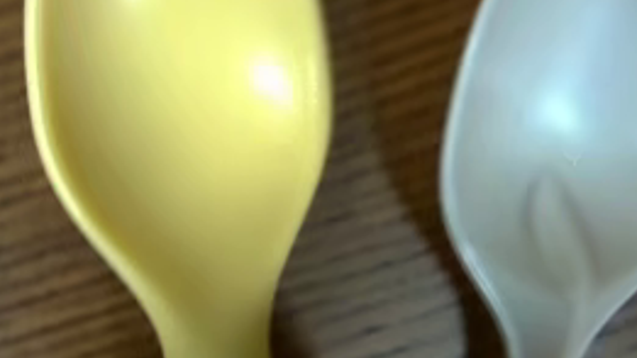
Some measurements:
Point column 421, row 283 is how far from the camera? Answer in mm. Roughly 108 mm
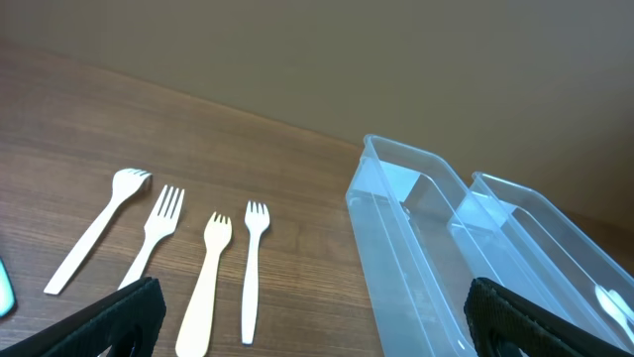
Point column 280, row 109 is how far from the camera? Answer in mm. Roughly 608 mm
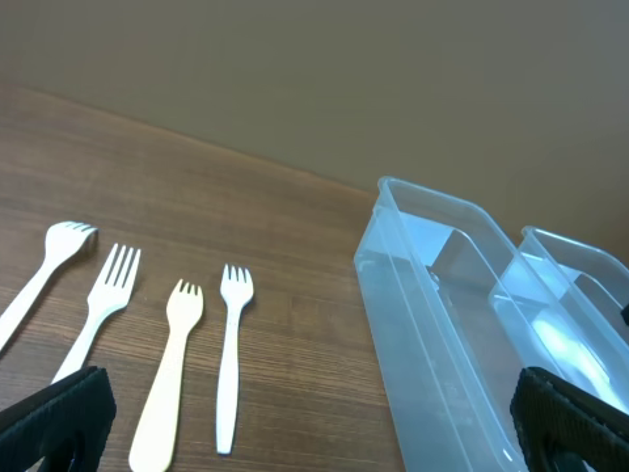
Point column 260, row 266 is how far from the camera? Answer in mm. Roughly 406 mm
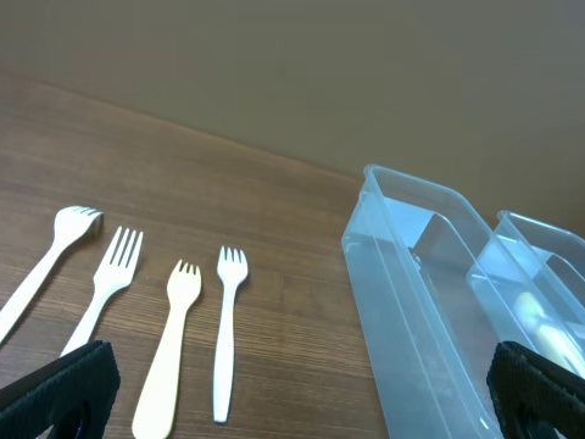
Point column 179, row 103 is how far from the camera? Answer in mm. Roughly 580 mm
